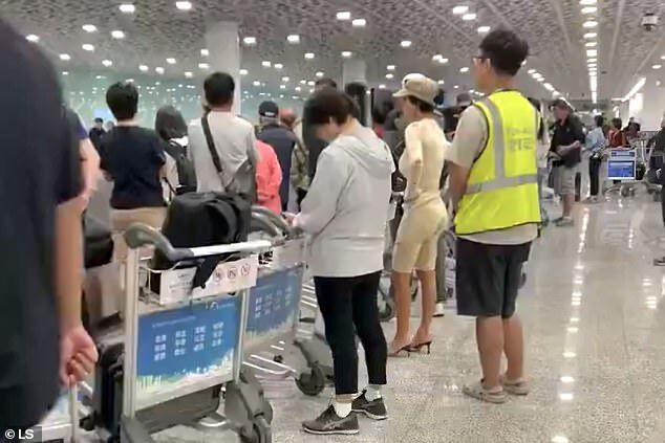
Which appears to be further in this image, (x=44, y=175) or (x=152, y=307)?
(x=152, y=307)

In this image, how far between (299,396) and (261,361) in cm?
28

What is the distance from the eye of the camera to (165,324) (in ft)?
8.62

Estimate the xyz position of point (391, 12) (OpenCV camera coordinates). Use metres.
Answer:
(0.92, -3.26, 12.70)

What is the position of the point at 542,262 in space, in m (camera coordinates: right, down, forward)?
(1.95, 0.38, 7.56)

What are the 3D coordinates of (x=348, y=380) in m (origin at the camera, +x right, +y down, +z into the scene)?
(0.07, 0.64, 3.27)

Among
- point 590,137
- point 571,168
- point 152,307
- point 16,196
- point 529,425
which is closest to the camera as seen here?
point 16,196

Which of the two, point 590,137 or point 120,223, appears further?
point 590,137

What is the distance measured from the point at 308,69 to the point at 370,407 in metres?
19.4

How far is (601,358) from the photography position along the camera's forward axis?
14.3 feet

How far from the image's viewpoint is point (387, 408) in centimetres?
360

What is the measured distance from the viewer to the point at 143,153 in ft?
12.2

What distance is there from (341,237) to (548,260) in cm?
498

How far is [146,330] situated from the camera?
2.57 m

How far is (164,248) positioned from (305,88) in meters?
25.3

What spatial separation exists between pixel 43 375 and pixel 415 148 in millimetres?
3141

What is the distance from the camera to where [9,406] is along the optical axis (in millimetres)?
1124

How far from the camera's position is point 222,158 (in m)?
4.01

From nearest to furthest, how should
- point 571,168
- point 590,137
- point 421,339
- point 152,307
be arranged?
point 152,307
point 421,339
point 571,168
point 590,137

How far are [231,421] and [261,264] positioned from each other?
636 mm

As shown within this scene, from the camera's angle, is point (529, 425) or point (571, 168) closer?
point (529, 425)

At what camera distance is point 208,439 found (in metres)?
3.19

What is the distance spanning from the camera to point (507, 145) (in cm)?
344
